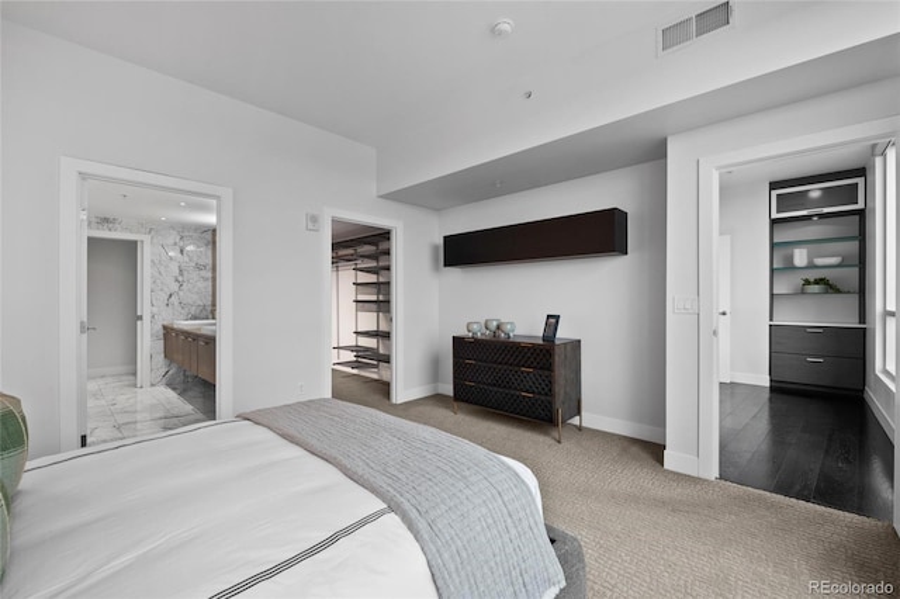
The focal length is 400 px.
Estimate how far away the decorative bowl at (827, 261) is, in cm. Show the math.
Edge pixels: (812, 261), (842, 260)
Real size: about 34.5 cm
Apparent size = sqrt((842 - 812)^2 + (261 - 260)^2) = 30 px
Distance = focal length * real size / apparent size = 400 * 34.5 / 30 = 460.0 cm
